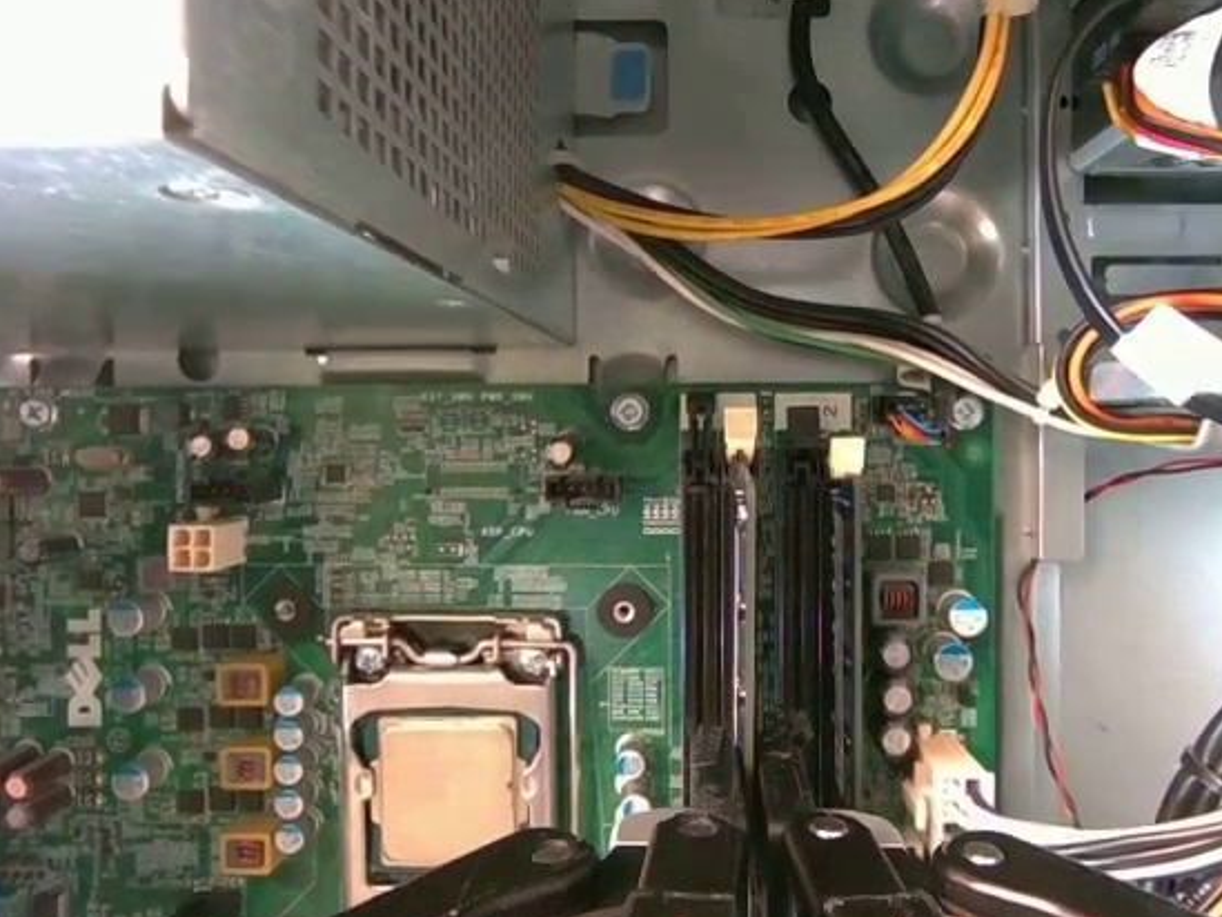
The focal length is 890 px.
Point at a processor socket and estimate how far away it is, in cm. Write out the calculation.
Pixel: (452, 771)
Opposite edges: (342, 760), (578, 748)
Span in pixels = √((578 - 342)² + (760 - 748)²) = 236 px
Real span ≈ 5.0 cm
Distance from the camera = focal length × real span / span in pixels = 890 × 5.0 / 236 = 18.9 cm
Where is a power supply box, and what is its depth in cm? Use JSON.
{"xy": [359, 79], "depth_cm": 7.9}
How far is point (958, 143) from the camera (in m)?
0.154
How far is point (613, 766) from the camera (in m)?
0.192
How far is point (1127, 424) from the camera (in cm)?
17.0
